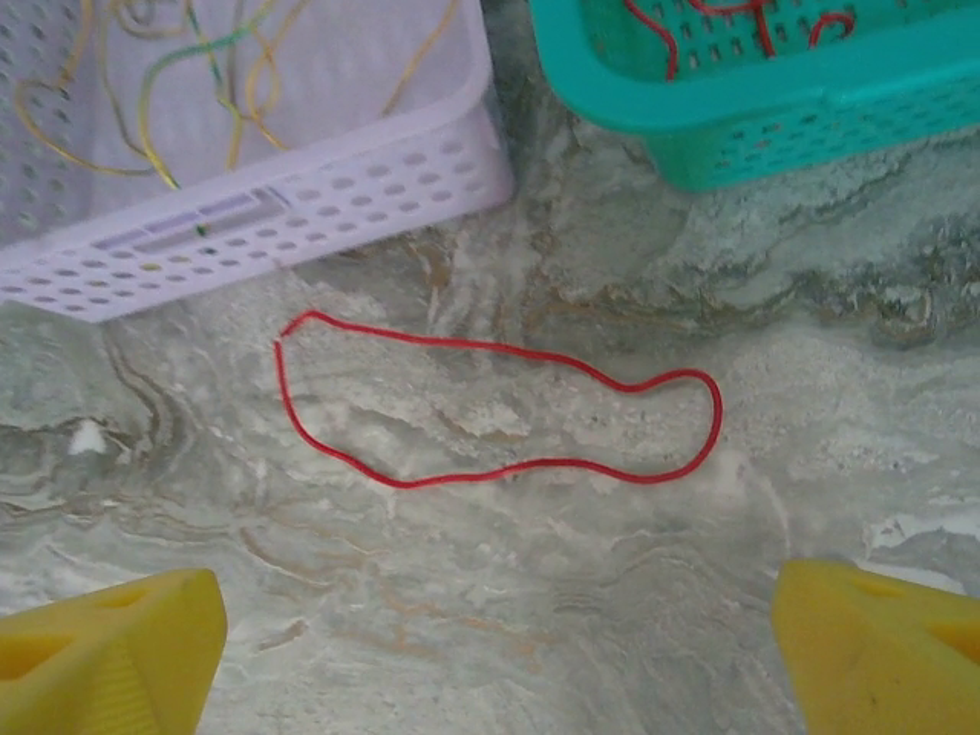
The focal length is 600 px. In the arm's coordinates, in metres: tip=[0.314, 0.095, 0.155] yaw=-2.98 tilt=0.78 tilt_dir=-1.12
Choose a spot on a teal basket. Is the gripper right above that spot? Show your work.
Teal basket: at (740, 115)
Where the gripper would land: (600, 566)
Offset right in the image ~ 0.053 m
Offset up in the image ~ 0.105 m
Image right, in the arm's axes = (cos(yaw), sin(yaw)) = (cos(-2.98), sin(-2.98)) = (-0.987, -0.161)
Image up, in the arm's axes = (-sin(yaw), cos(yaw)) = (0.161, -0.987)
Move = offset right * image right + offset up * image up = 0.053 * (-0.987, -0.161) + 0.105 * (0.161, -0.987) = (-0.035, -0.112) m
Goal = tip + move = (0.314, 0.095) + (-0.035, -0.112) = (0.279, -0.017) m
Distance to move = sqrt((-0.035)**2 + (-0.112)**2) = 0.117 m
Lined up (within 0.02 m)? 0.117 >= 0.02, so no
